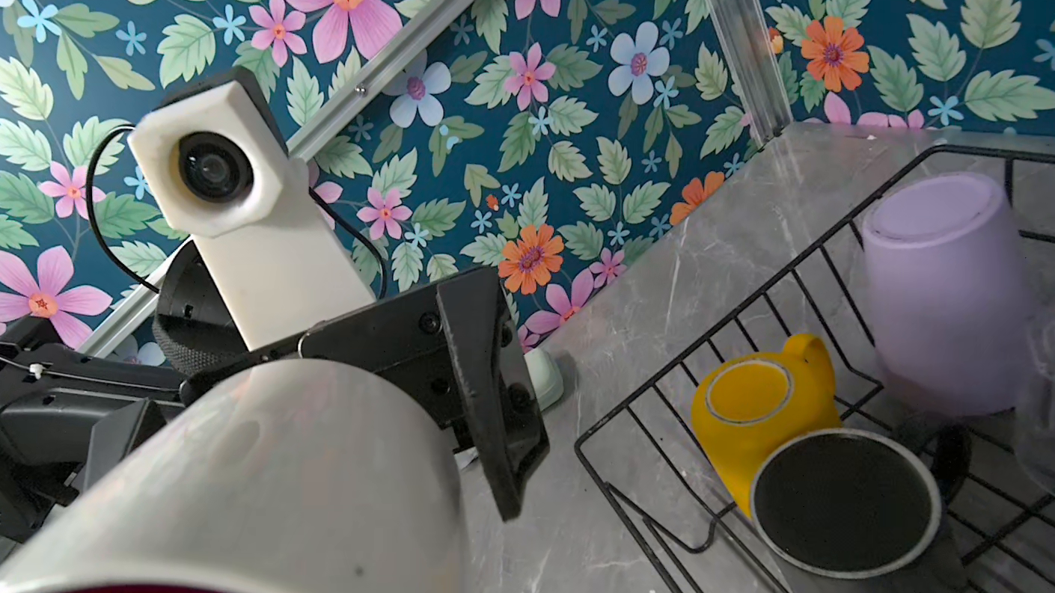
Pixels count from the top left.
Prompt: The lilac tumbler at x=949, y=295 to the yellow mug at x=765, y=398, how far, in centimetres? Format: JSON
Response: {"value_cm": 10.8}

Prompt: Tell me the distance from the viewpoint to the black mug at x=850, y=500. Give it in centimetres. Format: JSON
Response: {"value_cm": 25.3}

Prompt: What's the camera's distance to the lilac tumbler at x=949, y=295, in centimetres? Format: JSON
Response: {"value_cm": 28.5}

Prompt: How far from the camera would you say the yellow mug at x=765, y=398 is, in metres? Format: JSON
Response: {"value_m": 0.313}

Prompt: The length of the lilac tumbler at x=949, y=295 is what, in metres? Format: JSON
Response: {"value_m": 0.145}

